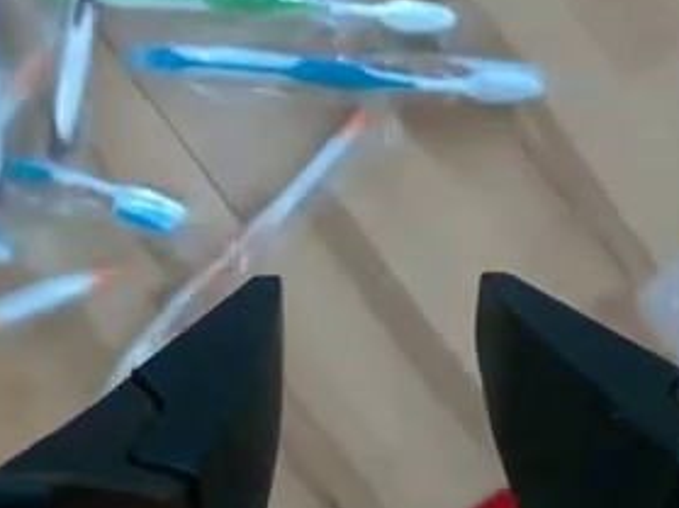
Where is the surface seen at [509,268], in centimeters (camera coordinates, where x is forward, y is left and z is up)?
(37.0, -7.9, -0.6)

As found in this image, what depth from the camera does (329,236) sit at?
0.368 meters

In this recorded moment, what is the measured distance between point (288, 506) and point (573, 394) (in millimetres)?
340

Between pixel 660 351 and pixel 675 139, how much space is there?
9.9 cm

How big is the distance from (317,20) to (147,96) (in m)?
0.085

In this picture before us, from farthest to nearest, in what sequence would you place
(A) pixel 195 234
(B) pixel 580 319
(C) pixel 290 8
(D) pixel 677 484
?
(A) pixel 195 234 → (C) pixel 290 8 → (B) pixel 580 319 → (D) pixel 677 484

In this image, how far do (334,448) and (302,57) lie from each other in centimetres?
18.6

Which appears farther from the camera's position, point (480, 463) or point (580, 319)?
point (480, 463)

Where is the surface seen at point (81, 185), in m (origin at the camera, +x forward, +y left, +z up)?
(0.360, 0.119, 0.032)

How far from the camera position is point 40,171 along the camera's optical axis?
0.358m

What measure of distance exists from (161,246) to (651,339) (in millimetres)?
232

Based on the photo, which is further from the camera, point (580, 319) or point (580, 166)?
point (580, 166)

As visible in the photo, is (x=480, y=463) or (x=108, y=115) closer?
(x=108, y=115)

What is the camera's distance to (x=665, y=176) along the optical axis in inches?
14.17

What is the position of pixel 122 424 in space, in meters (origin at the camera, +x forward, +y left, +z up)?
(0.067, 0.018, -0.014)

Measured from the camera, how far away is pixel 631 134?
35.6 cm

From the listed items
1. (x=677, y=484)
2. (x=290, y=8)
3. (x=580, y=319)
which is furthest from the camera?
(x=290, y=8)

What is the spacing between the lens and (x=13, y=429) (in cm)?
39.2

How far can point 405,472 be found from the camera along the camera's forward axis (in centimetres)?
39.3

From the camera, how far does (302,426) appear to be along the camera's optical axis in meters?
0.389

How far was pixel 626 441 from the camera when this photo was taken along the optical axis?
69mm

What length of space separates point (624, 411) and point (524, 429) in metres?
0.026

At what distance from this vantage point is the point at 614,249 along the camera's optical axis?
36.8 centimetres
